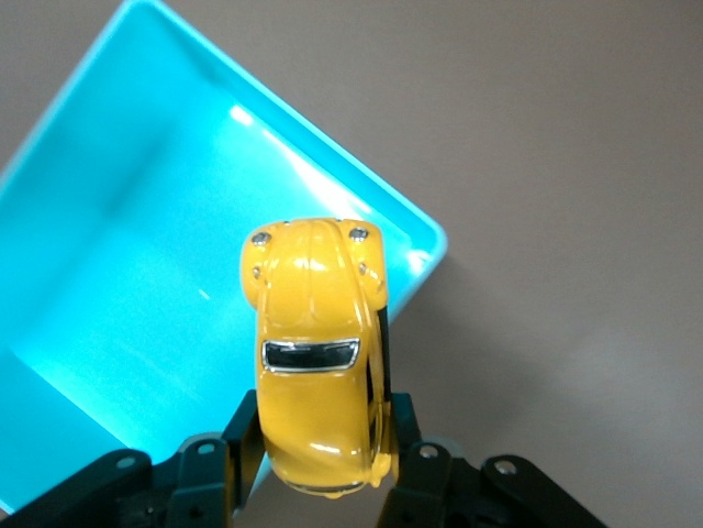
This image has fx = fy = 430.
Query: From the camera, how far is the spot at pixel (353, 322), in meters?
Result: 0.131
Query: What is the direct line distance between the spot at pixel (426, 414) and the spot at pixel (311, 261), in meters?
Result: 0.269
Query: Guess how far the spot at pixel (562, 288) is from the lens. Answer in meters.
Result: 0.346
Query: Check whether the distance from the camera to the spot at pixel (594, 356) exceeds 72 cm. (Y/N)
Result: N.
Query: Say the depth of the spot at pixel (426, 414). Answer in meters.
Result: 0.359
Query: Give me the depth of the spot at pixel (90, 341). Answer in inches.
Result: 14.6
